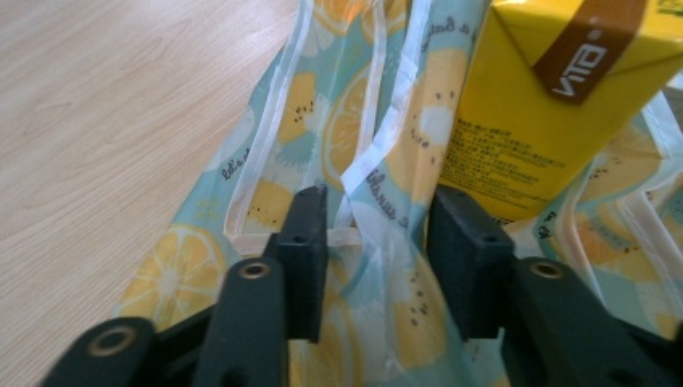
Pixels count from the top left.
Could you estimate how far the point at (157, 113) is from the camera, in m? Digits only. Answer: 0.214
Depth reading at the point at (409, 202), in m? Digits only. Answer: 0.082
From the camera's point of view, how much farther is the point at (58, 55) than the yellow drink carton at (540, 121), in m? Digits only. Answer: 0.156
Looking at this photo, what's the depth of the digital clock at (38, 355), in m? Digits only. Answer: not in view
